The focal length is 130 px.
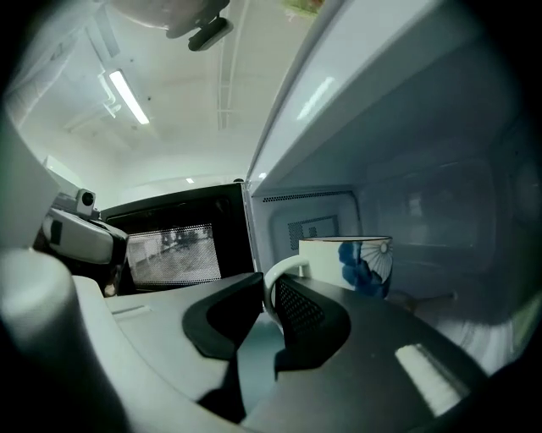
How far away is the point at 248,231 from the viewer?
8.38 inches

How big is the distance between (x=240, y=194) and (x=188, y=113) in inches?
135.08

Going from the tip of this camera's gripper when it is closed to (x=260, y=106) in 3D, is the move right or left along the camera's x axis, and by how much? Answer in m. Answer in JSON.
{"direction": "left", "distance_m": 0.286}

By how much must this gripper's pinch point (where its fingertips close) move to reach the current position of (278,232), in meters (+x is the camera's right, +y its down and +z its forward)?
(0.017, -0.018, 0.118)

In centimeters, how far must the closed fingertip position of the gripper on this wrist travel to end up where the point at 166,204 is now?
21.0

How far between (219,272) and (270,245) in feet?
0.357

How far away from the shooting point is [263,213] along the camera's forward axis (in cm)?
21.2

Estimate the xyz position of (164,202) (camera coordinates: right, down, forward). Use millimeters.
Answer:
(-191, -19, 185)

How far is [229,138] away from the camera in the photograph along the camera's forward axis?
3.004m

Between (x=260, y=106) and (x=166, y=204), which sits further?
(x=260, y=106)

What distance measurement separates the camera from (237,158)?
313.1 cm

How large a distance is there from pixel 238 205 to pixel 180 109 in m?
3.368

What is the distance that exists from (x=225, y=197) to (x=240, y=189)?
0.029 metres

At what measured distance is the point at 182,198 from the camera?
192 mm

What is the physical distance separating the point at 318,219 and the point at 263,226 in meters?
0.120

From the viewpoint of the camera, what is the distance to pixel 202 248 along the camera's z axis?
8.21 inches

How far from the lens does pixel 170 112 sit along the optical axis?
1.850m

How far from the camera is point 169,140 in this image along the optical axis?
243.0 cm

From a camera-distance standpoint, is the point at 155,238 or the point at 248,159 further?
the point at 248,159

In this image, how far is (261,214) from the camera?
21.0 centimetres

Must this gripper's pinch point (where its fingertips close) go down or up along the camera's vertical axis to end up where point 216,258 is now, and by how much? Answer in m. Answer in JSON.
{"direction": "down", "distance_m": 0.028}

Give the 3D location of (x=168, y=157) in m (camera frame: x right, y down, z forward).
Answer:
(-2.544, -1.371, 2.471)

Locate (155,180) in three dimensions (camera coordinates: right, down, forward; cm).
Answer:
(-281.4, -79.1, 237.0)

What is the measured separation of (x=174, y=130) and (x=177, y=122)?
0.364m
